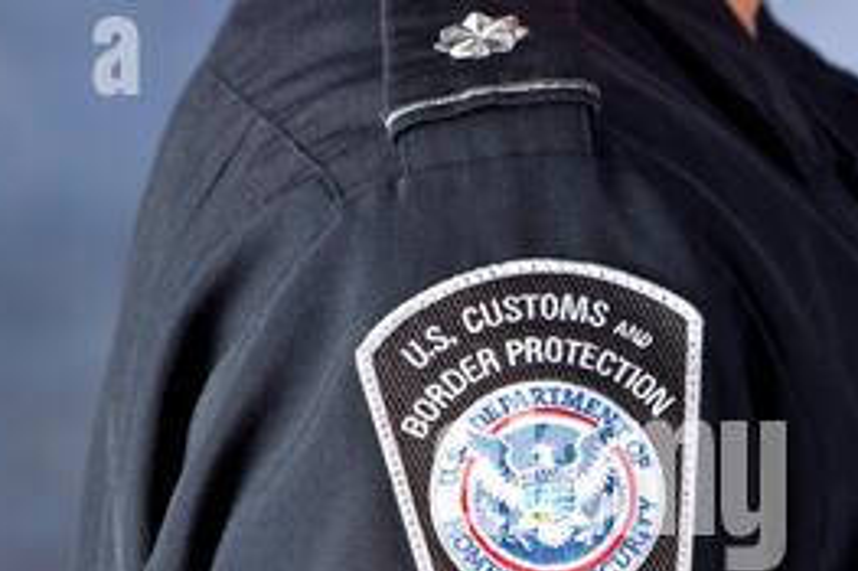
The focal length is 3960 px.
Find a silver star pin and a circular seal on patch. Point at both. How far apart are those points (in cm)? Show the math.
Silver star pin: pixel (481, 37), depth ≈ 115.2 cm
Circular seal on patch: pixel (546, 494), depth ≈ 107.3 cm
Gap in the image plane ≈ 13.5 cm
Depth gap = 115.2 - 107.3 = 7.9 cm
Distance = √(gap in the image plane² + depth gap²) = √(13.5² + 7.9²) = 15.6 cm
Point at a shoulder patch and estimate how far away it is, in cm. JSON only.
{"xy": [543, 451], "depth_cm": 107.2}
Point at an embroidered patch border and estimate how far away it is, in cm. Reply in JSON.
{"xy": [422, 497], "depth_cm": 106.8}
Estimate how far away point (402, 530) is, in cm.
106.7
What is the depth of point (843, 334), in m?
1.191
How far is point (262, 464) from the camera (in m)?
1.101
